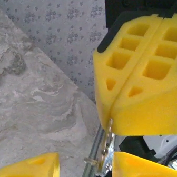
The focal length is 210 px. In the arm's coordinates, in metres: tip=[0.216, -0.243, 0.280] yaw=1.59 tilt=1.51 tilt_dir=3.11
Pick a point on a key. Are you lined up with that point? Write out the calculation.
Key: pixel (108, 141)
Spot straight below the gripper: (85, 163)
Gap right in the picture ≈ 0.001 m
Gap up in the picture ≈ 0.004 m
Picture right, in the arm's axes = (cos(yaw), sin(yaw)) = (cos(1.59), sin(1.59)) = (-0.019, 1.000)
Picture up, in the arm's axes = (-sin(yaw), cos(yaw)) = (-1.000, -0.019)
Move = gap right * picture right + gap up * picture up = 0.001 * (-0.019, 1.000) + 0.004 * (-1.000, -0.019) = (-0.004, 0.001) m
Target = tip + move = (0.216, -0.243) + (-0.004, 0.001) = (0.212, -0.242) m
Length of the move = sqrt((-0.004)^2 + 0.001^2) = 0.004 m
Lined up (within 0.02 m)? 0.004 < 0.02, so yes
